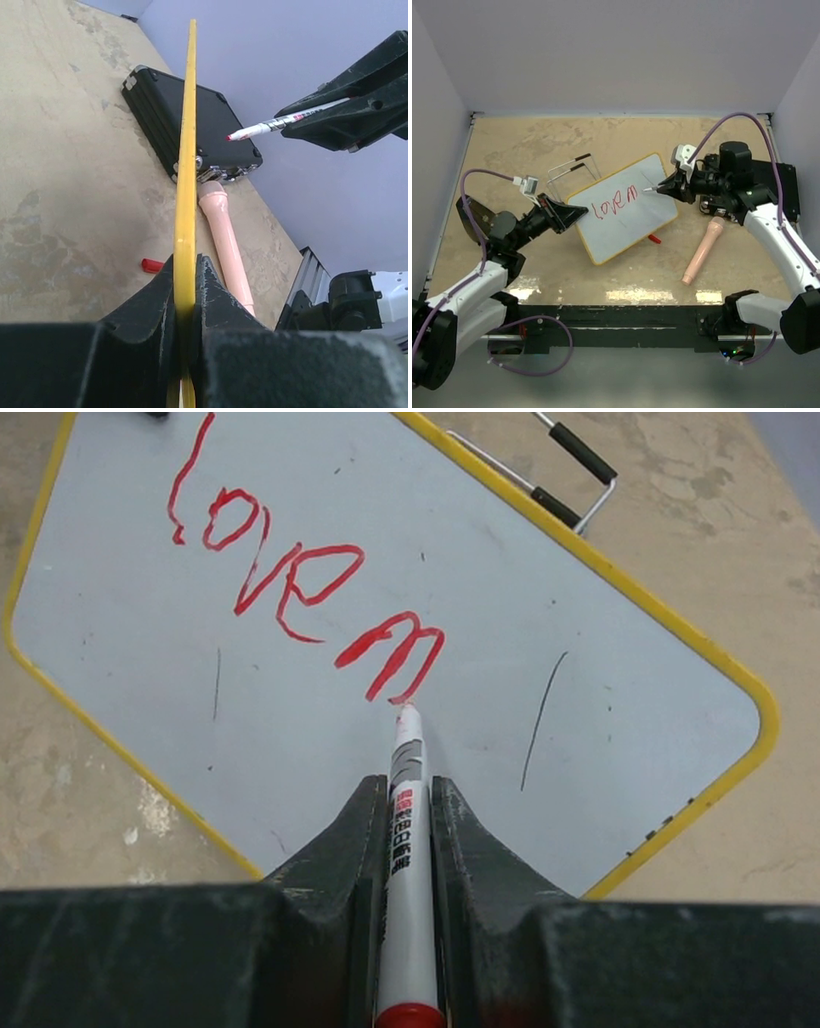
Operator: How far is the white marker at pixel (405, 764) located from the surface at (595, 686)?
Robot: Approx. 8.7 centimeters.
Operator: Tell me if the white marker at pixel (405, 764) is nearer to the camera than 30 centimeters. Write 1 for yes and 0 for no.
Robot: 1
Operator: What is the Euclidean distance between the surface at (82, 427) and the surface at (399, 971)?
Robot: Approx. 26.6 centimeters.
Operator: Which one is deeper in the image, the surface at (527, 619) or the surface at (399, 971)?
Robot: The surface at (527, 619).
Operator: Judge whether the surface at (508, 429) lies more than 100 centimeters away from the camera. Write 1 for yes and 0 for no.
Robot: 0
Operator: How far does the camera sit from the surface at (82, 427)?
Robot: Approx. 24.5 centimeters.
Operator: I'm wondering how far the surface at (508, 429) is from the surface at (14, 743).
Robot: Approx. 45.6 centimeters.
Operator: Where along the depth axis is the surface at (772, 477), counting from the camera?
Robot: Approx. 52.2 centimeters.
